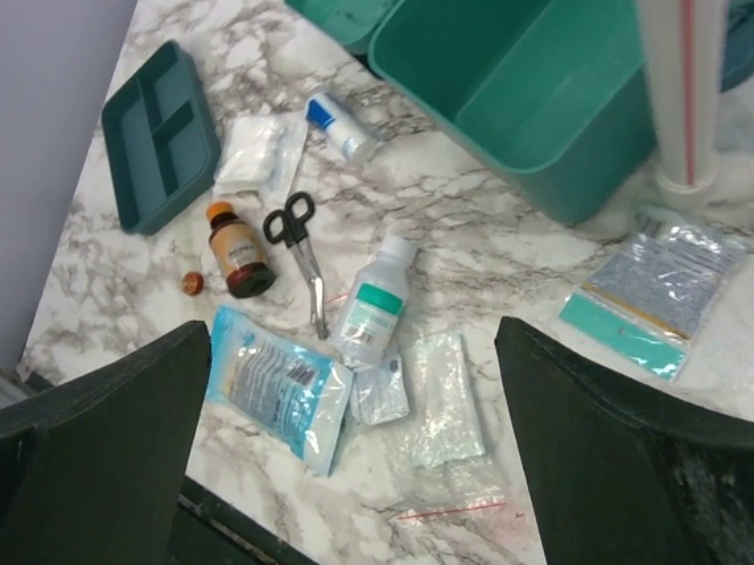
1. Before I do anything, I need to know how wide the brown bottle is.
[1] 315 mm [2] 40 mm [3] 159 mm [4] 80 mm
[2]
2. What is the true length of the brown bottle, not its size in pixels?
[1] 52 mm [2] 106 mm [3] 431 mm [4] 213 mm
[2]
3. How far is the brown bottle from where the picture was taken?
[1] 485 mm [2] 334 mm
[1]
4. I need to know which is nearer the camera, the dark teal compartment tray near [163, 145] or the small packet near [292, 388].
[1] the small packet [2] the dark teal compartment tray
[1]
